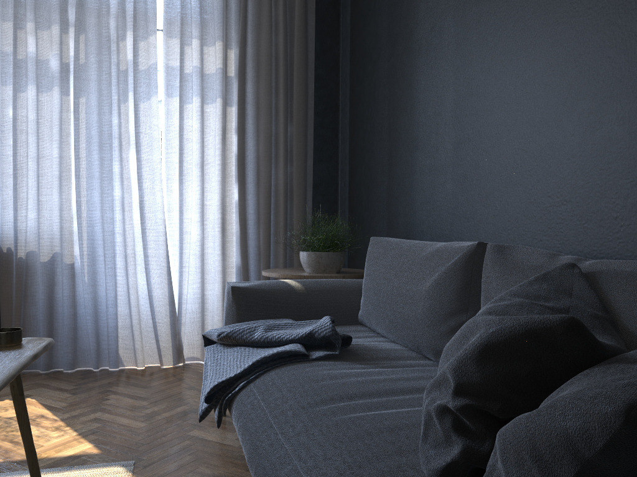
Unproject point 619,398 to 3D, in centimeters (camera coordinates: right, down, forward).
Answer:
(28, 14, 52)

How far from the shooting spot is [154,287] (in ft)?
10.7

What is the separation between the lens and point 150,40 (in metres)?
3.28

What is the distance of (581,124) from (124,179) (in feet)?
8.14

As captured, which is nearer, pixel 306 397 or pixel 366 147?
pixel 306 397

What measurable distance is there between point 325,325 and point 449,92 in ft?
3.94

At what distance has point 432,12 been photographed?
2.49m

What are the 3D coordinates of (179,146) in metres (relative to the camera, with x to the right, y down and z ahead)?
(-0.84, -0.61, 3.31)

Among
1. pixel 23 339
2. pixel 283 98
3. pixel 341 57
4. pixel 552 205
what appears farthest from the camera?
pixel 341 57

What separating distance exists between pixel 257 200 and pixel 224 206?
21cm

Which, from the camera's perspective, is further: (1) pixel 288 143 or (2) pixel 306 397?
(1) pixel 288 143

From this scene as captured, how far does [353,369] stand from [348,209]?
2.12m

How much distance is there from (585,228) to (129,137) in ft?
8.49

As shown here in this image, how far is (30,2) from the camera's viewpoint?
3.12 metres

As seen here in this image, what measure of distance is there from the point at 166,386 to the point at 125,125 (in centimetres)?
151

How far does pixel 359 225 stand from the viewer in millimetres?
3424

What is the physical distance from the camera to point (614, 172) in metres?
1.48

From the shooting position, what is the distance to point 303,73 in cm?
351

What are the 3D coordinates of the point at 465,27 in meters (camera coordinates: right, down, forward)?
(0.59, -0.88, 2.21)

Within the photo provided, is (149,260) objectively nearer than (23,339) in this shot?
No

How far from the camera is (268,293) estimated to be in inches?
91.7

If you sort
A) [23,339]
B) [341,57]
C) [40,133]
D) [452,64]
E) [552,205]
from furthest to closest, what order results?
[341,57]
[40,133]
[452,64]
[552,205]
[23,339]

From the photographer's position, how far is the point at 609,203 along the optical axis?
4.88 feet
